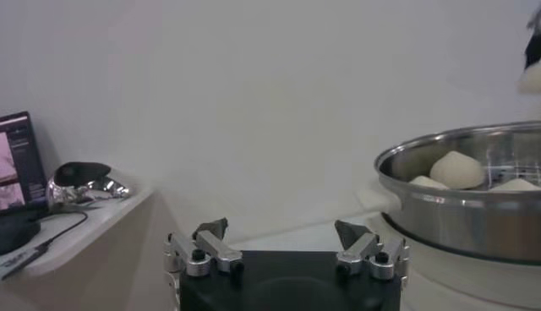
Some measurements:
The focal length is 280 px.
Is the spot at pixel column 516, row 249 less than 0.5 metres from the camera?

Yes.

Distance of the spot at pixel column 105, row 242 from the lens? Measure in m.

0.755 metres.

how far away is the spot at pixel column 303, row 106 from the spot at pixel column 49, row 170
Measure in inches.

26.5 inches.

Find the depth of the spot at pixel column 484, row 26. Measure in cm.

63.8 centimetres.

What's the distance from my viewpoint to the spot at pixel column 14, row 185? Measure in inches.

27.4 inches.

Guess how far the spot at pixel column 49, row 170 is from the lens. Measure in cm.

71.3 centimetres.

